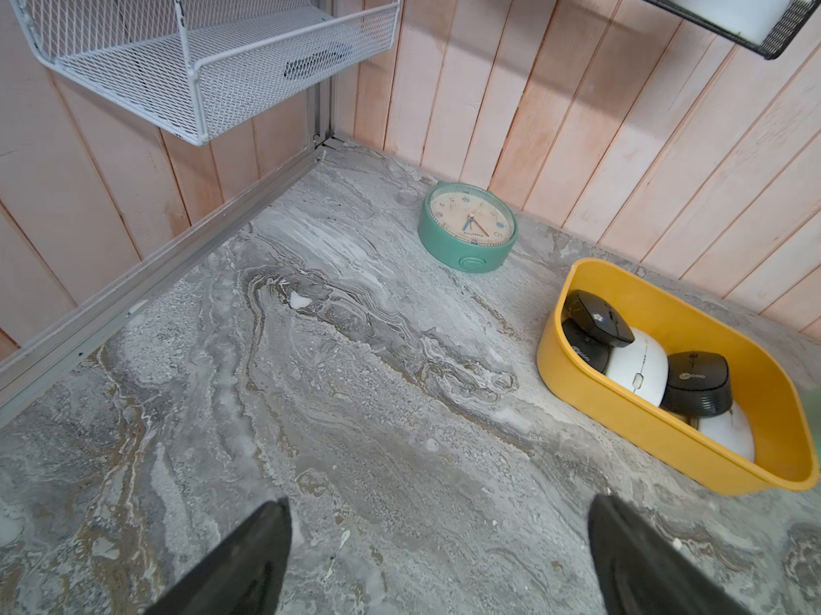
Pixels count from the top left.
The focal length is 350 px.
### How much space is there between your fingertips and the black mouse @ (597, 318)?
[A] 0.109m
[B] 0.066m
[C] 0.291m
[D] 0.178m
[C] 0.291m

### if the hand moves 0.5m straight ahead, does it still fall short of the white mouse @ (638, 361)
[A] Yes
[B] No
[B] No

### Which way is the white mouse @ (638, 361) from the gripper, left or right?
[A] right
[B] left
[A] right

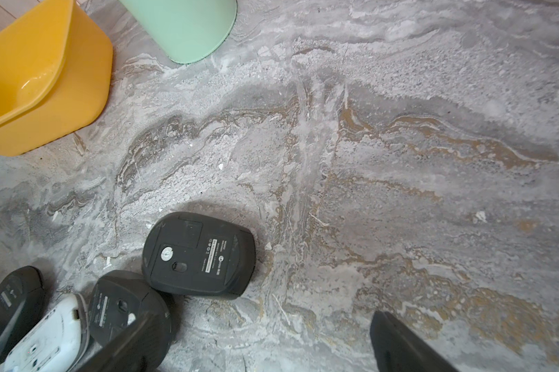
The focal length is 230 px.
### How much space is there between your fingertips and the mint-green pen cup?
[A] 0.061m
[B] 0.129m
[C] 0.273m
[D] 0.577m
[C] 0.273m

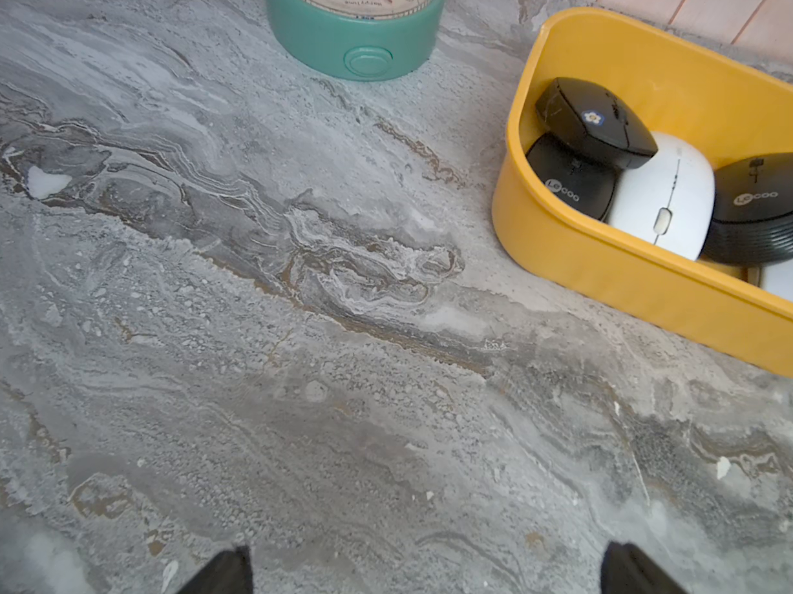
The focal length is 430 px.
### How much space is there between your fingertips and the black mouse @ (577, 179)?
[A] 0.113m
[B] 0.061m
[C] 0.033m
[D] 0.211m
[D] 0.211m

